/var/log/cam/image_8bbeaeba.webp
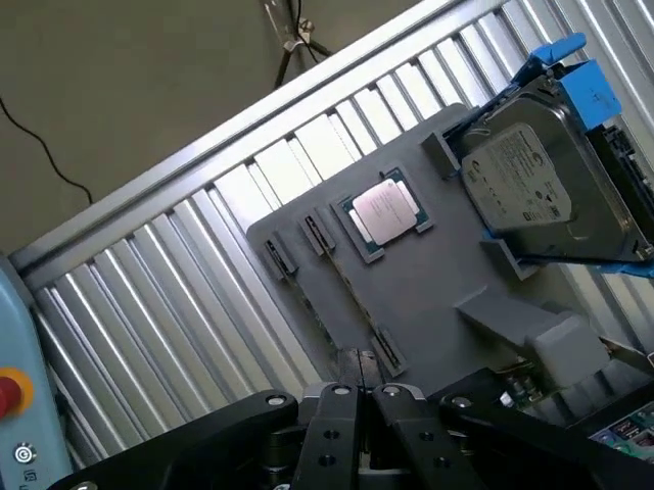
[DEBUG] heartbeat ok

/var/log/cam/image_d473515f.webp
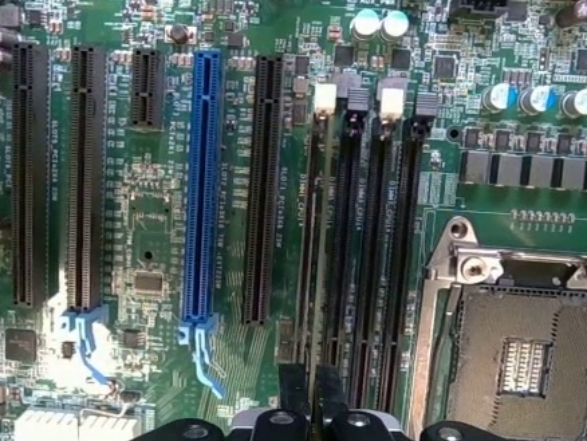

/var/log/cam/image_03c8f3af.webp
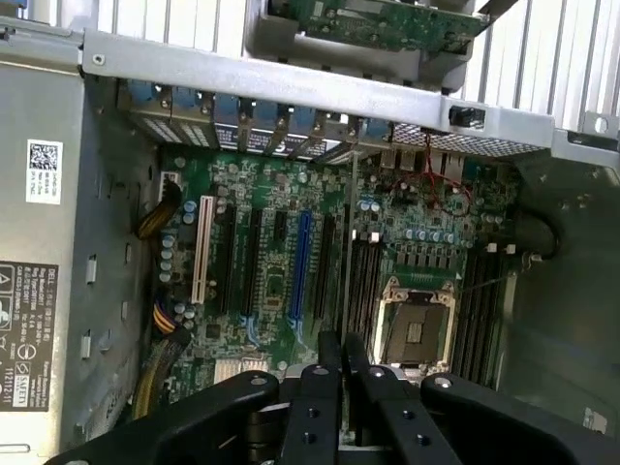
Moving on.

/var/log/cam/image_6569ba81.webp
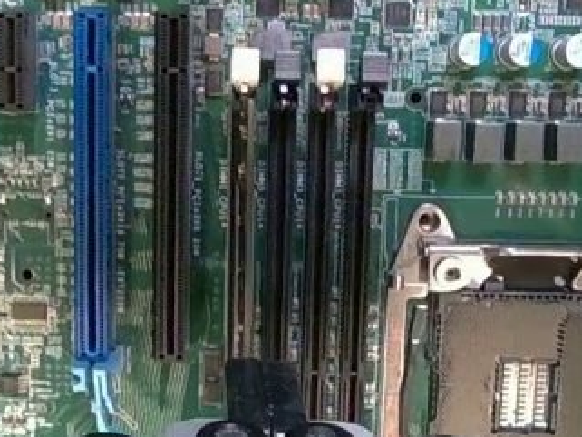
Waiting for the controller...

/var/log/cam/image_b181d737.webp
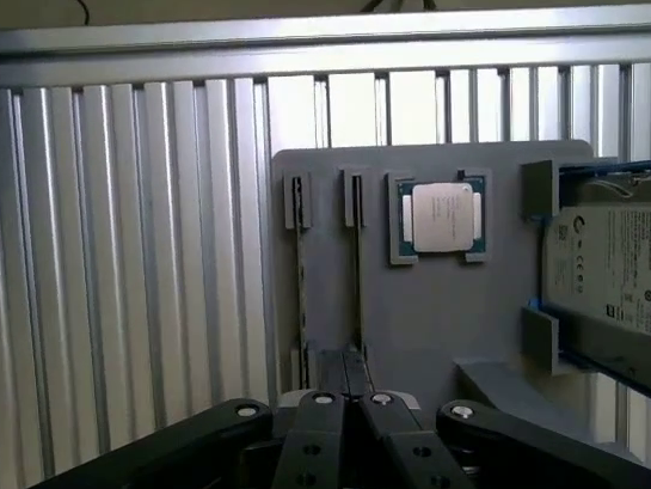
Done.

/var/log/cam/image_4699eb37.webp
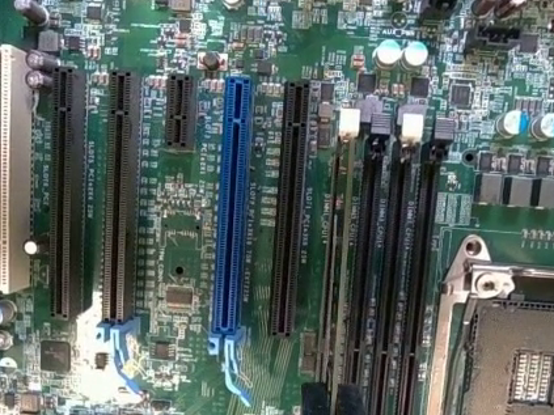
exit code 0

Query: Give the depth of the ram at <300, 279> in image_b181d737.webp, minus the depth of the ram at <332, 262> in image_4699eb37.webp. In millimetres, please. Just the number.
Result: 115
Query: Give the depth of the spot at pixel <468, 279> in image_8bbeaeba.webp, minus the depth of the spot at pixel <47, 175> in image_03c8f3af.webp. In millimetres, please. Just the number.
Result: 174
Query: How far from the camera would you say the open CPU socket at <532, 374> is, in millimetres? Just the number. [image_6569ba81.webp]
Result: 204
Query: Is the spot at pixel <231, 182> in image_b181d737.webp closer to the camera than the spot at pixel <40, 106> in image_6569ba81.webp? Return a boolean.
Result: False
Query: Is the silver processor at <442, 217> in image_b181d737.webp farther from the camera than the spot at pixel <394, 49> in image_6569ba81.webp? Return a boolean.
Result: True
